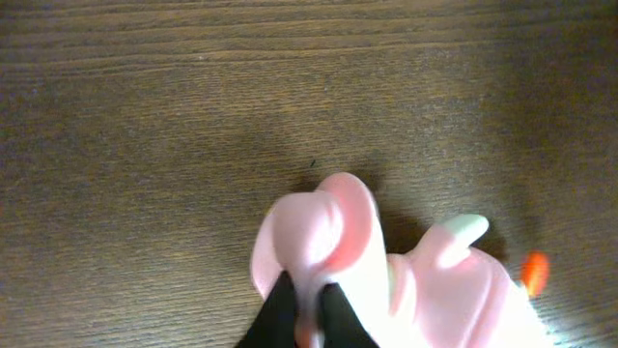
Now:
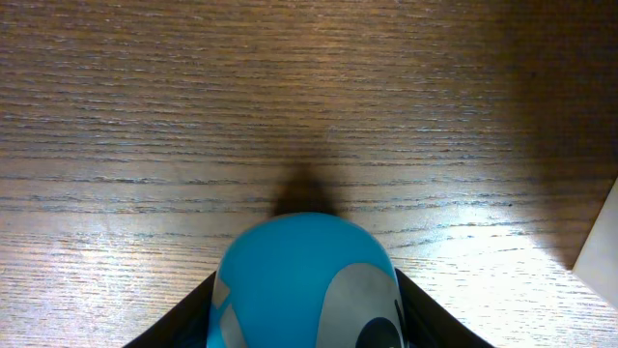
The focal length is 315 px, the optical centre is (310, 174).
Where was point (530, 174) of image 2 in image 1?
[583, 319]
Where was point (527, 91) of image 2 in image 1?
[556, 263]
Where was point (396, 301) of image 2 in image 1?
on the gripper
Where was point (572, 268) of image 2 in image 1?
out of view
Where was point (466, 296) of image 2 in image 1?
out of view
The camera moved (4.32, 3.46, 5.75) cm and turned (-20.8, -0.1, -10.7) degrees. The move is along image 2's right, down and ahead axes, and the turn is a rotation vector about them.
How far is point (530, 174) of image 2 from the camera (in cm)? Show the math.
Same point in image 1: (583, 319)
Lens distortion: small
Corrected for the turn = (583, 319) rotated by (20.8, 0.1, 10.7) degrees = (535, 238)
Disparity in y = 238 - 174 = 64 px
Pixels from centre = 238 - 174 = 64 px
Depth = (focal length · move down - pixels from centre · move ahead) / disparity = (315 · 3.46 - 64 · 5.75) / 64 = (1089.9 - 368) / 64 = 721.9 / 64 = 11.3 cm
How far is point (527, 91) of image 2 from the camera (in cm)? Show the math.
Same point in image 1: (556, 263)
Lens distortion: small
Corrected for the turn = (556, 263) rotated by (20.8, 0.1, 10.7) degrees = (533, 188)
Disparity in y = 188 - 91 = 97 px
Pixels from centre = 188 - 174 = 14 px
Depth = (focal length · move down - pixels from centre · move ahead) / disparity = (315 · 3.46 - 14 · 5.75) / 97 = (1089.9 - 80.5) / 97 = 1009.4 / 97 = 10.4 cm
